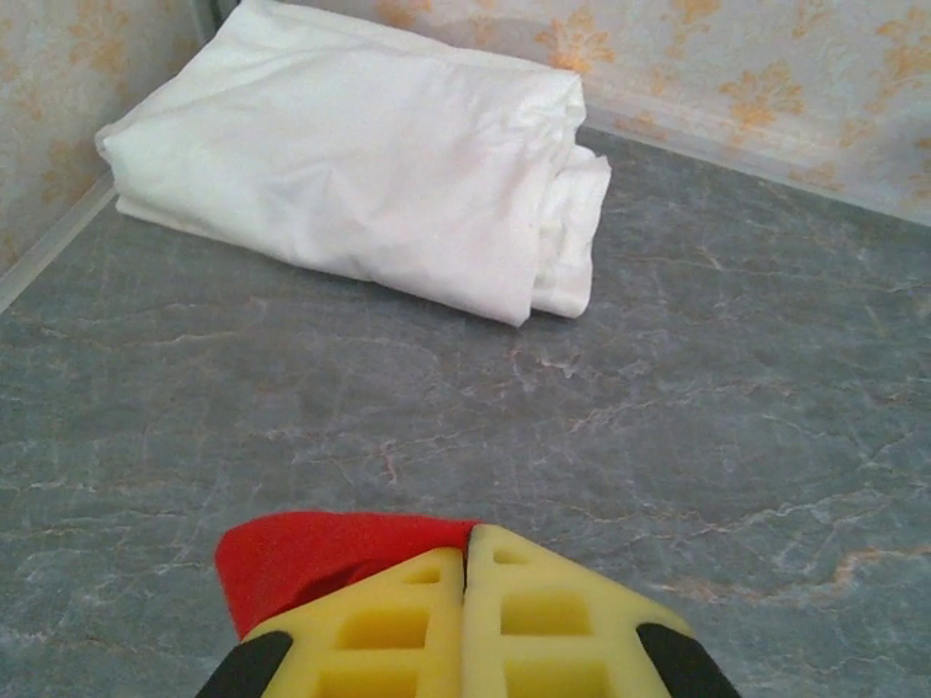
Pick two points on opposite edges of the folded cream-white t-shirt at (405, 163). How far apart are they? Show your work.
True size ≈ 28.7 cm
Edge pixels: (148, 97), (600, 214)
Apparent size = √((600 - 148)² + (214 - 97)²) = 467 px
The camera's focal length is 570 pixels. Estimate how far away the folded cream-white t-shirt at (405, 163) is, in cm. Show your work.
Depth = focal length × true size / apparent size = 570 × 28.7 / 467 = 35.0 cm
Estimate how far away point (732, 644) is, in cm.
24.9
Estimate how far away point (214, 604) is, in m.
0.239
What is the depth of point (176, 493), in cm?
26.2
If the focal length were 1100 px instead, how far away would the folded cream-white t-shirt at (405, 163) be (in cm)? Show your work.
Depth = focal length × true size / apparent size = 1100 × 28.7 / 467 = 67.6 cm
